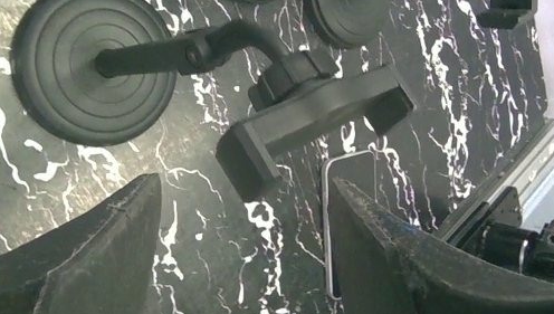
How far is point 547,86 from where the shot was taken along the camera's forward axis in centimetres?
81.1

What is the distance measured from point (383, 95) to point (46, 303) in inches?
5.72

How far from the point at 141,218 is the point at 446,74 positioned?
552 millimetres

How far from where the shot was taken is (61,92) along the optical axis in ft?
0.987

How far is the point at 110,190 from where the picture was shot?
0.345m

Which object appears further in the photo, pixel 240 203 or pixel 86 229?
pixel 240 203

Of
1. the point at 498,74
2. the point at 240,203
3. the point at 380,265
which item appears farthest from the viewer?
the point at 498,74

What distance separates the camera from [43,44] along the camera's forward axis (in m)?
0.294

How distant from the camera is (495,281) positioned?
0.074 metres

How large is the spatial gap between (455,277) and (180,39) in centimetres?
17.4

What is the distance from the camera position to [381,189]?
1.791 feet

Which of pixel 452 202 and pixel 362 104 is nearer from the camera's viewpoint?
pixel 362 104

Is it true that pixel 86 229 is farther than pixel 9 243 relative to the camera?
No

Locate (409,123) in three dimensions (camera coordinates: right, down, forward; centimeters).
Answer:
(15.1, -3.9, 56.6)

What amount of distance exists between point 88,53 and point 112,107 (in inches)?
1.54

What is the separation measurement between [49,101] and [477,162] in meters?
0.561

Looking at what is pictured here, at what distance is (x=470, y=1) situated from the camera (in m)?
0.623

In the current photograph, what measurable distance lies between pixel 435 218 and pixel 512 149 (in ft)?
0.677

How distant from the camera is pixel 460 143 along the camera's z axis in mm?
640

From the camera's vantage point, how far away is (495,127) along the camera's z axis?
2.284 feet

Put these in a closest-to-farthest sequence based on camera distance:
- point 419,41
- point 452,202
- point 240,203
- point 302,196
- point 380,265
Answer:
point 380,265, point 240,203, point 302,196, point 419,41, point 452,202

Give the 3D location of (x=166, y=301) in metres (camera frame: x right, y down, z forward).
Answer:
(-0.088, 0.114, 0.386)

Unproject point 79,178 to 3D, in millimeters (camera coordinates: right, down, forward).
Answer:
(-137, 15, 330)
